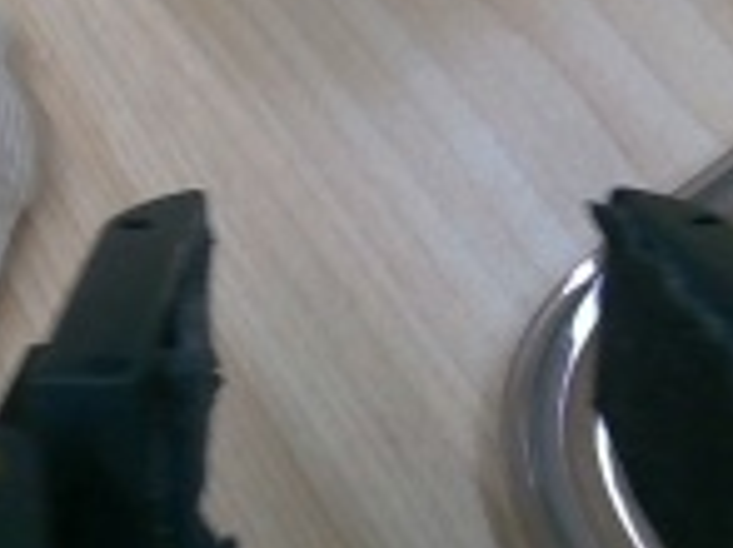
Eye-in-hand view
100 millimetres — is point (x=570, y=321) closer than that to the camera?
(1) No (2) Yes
(1)
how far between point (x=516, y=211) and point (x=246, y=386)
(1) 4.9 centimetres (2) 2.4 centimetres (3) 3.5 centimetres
(1)
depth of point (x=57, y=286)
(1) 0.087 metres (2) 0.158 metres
(2)
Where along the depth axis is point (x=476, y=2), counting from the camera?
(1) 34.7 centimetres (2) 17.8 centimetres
(2)
